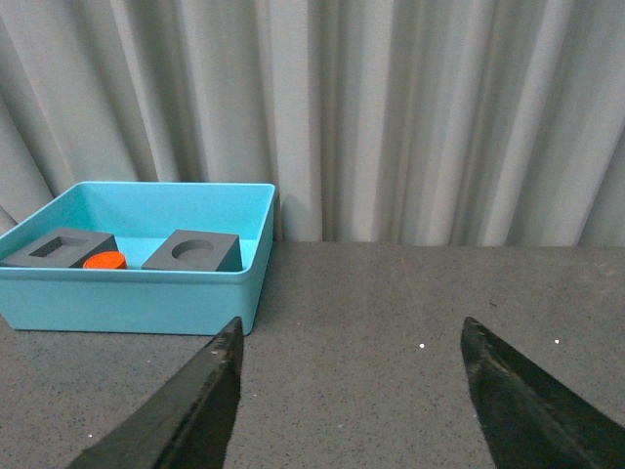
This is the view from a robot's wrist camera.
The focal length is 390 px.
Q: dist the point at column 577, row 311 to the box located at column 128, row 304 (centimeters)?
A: 56.0 cm
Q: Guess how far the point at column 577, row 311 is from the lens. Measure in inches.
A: 19.8 in
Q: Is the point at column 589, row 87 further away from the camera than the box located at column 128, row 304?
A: yes
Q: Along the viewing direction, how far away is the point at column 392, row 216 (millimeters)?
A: 671 mm
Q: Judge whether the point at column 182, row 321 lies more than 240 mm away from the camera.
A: yes
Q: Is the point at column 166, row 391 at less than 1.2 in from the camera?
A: no
